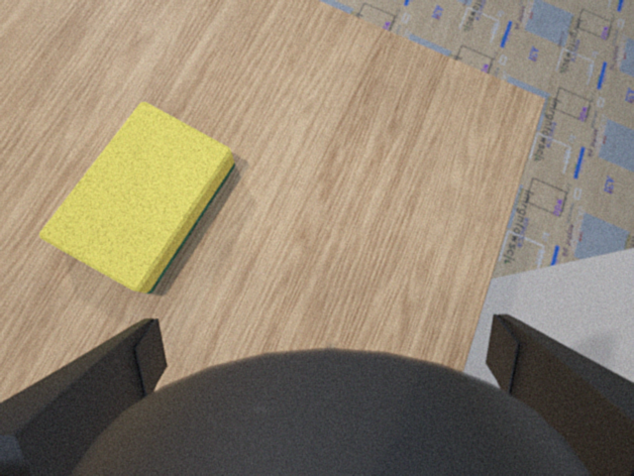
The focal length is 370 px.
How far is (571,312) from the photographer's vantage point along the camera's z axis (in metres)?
0.553

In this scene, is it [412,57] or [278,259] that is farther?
[412,57]

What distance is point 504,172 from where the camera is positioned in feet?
0.983

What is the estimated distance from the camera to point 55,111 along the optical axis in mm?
277

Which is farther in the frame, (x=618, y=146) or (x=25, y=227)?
(x=618, y=146)

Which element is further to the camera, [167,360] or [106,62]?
[106,62]

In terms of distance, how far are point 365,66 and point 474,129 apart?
4.11 inches

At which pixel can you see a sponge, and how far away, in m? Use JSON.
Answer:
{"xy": [141, 198], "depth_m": 0.241}

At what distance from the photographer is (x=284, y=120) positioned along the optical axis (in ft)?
0.958

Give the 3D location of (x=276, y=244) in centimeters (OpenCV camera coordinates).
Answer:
(-2.9, 0.5, 26.9)

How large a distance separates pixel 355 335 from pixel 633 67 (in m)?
1.781

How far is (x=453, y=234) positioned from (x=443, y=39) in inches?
52.54

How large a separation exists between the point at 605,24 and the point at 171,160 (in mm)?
1868

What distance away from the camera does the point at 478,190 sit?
0.294 metres

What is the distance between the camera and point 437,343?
0.864 feet

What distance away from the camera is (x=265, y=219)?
10.73 inches

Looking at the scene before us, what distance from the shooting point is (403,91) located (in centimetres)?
30.8

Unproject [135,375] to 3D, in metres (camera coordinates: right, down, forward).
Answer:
(-0.049, 0.037, 0.101)
